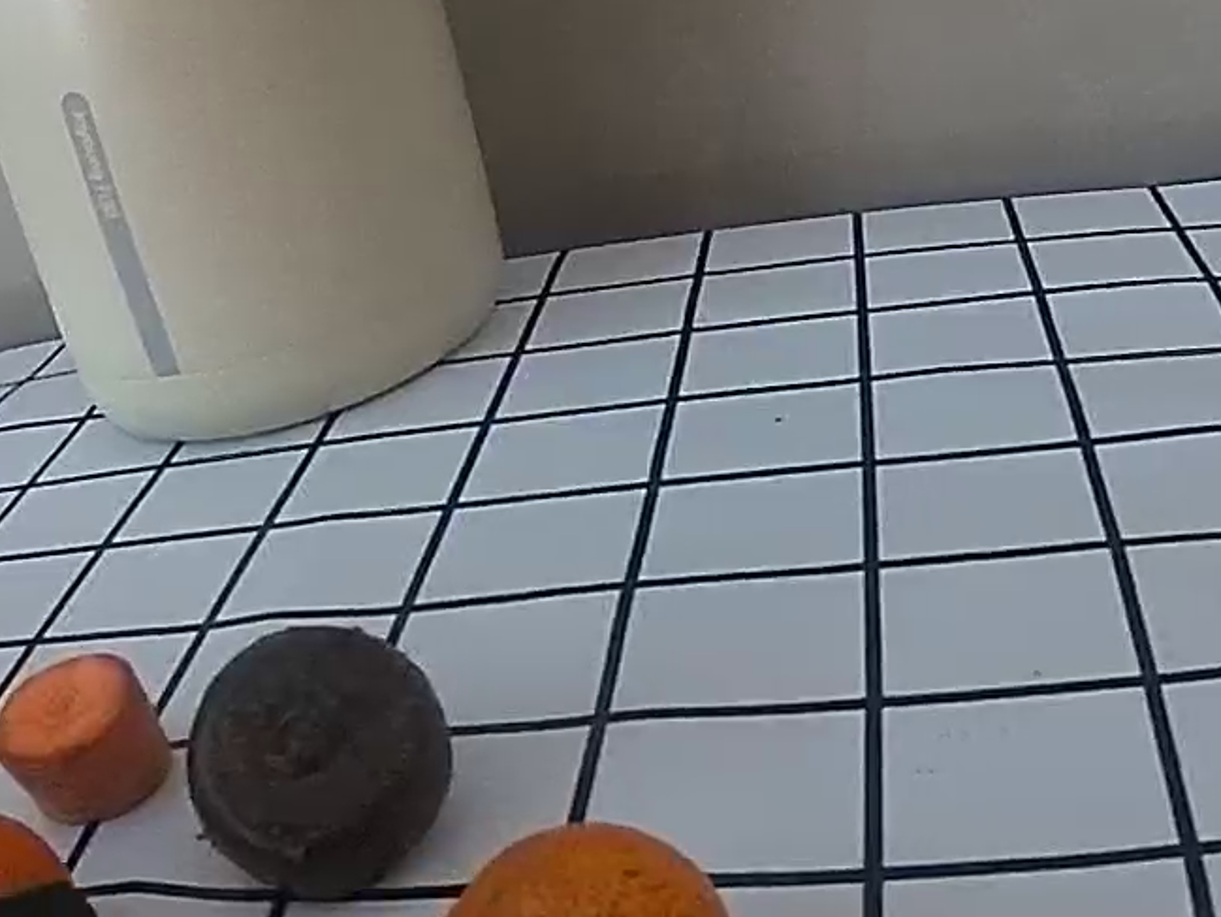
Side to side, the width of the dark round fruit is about 4 centimeters.
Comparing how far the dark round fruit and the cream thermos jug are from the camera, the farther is the cream thermos jug.
